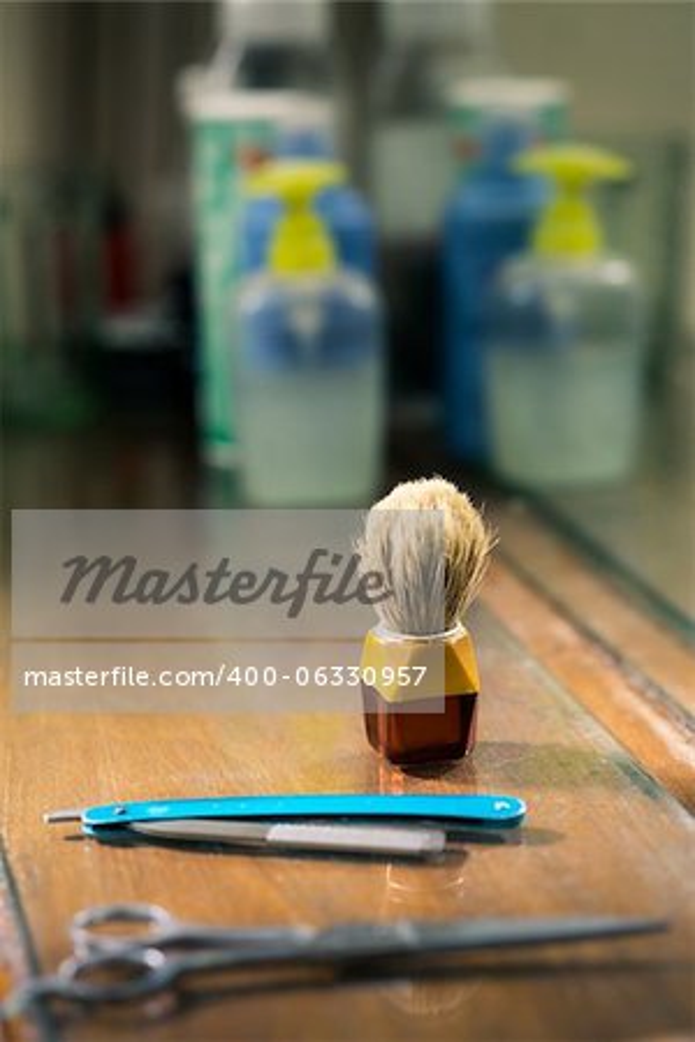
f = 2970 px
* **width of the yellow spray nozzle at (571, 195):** 5.4 cm
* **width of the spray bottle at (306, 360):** 6.8 cm
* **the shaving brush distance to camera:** 107.4 cm
